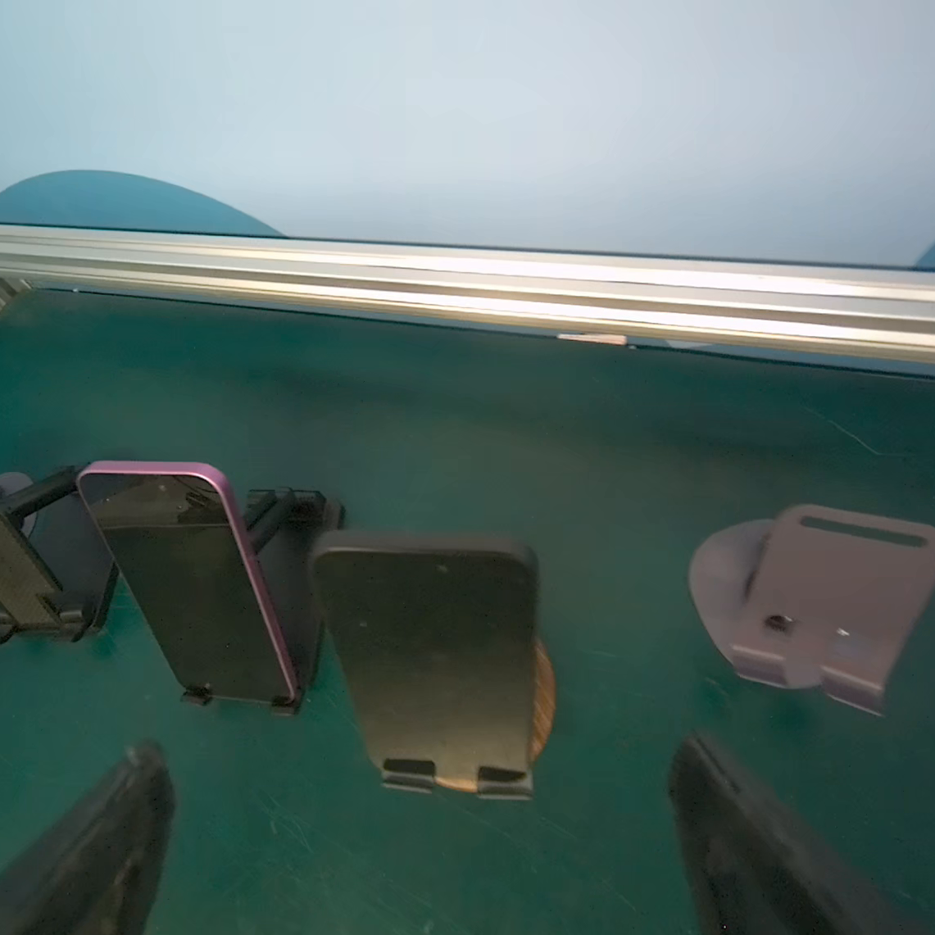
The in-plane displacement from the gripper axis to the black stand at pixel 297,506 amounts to 7.0 centimeters to the left and 10.5 centimeters down.
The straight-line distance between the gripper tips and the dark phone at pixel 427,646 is 10.4 centimeters.
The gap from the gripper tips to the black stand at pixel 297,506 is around 27.8 centimeters.
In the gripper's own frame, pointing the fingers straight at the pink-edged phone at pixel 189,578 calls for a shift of 10.4 centimeters to the left and 8.3 centimeters down.
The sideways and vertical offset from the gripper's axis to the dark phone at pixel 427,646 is 0.8 centimeters to the right and 5.9 centimeters down.
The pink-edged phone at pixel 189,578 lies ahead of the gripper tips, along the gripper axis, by 15.2 centimeters.
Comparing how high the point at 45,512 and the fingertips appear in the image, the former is higher.
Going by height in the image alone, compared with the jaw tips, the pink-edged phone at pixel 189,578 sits higher.
